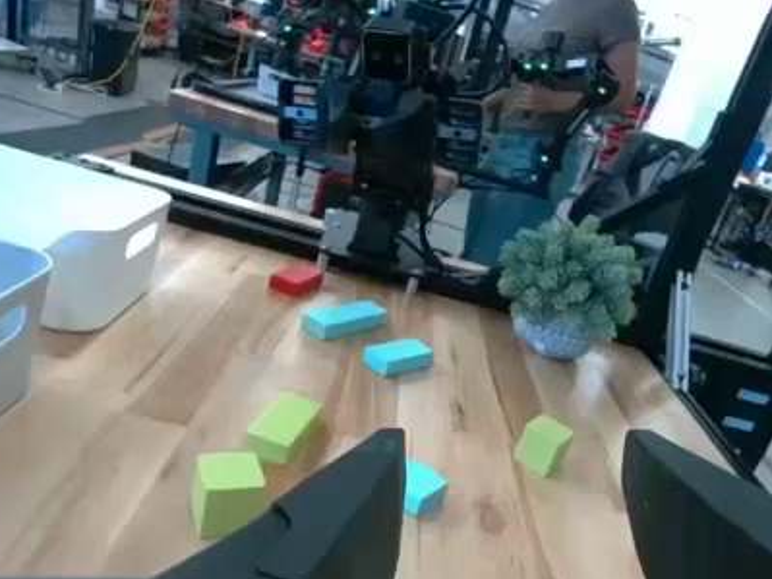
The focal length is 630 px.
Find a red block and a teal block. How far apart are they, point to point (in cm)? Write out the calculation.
Red block: at (298, 279), depth: about 63.8 cm
Teal block: at (341, 320), depth: about 57.4 cm
Offset across the image: about 7.2 cm
Depth offset = 63.8 - 57.4 = 6.4 cm
Straight-line distance = sqrt(offset across the image^2 + depth offset^2) = sqrt(7.2^2 + 6.4^2) = 9.6 cm
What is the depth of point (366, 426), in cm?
45.7
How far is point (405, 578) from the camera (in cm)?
33.5
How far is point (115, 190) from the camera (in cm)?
52.3
